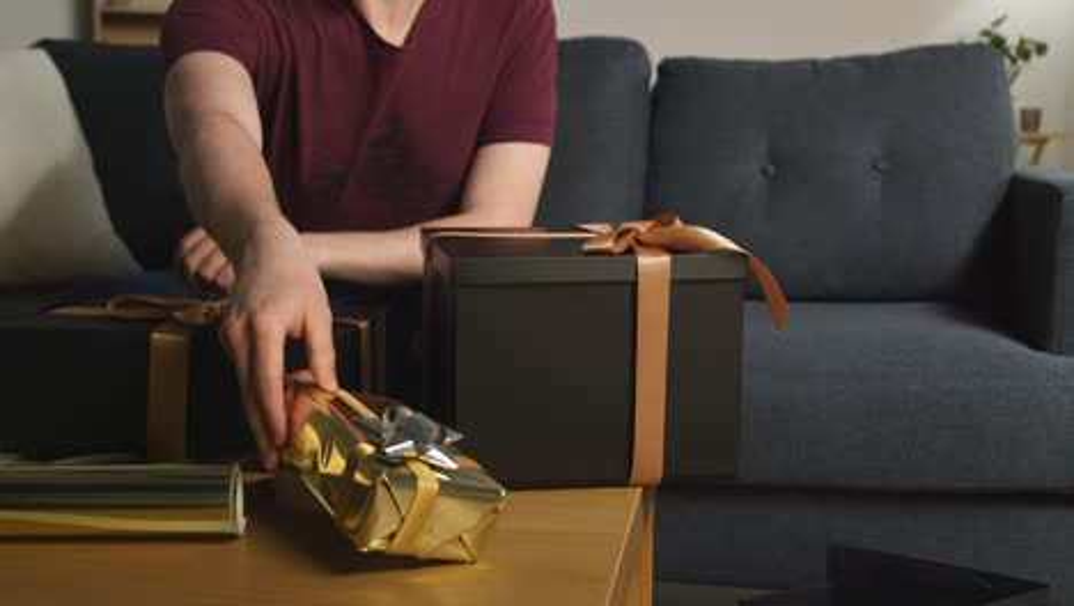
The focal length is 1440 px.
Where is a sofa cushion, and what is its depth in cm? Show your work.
Pixel: (841, 166)
Edges: (652, 148), (1006, 180)
Size in the image = √((1006 - 652)² + (180 - 148)²) = 355 px
Actual size ≈ 65.7 cm
Distance from the camera = focal length × actual size / size in the image = 1440 × 65.7 / 355 = 266.5 cm
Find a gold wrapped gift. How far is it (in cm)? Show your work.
Pixel: (391, 476)
Edges: (288, 400), (485, 538)
Size in the image = √((485 - 288)² + (538 - 400)²) = 241 px
Actual size ≈ 18.2 cm
Distance from the camera = focal length × actual size / size in the image = 1440 × 18.2 / 241 = 108.7 cm
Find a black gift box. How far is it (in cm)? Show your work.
Pixel: (579, 359)
Edges: (427, 329), (740, 391)
Size in the image = √((740 - 427)² + (391 - 329)²) = 319 px
Actual size ≈ 28.0 cm
Distance from the camera = focal length × actual size / size in the image = 1440 × 28.0 / 319 = 126.4 cm
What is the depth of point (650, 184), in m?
2.796
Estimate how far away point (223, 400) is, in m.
1.322
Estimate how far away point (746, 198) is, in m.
2.696
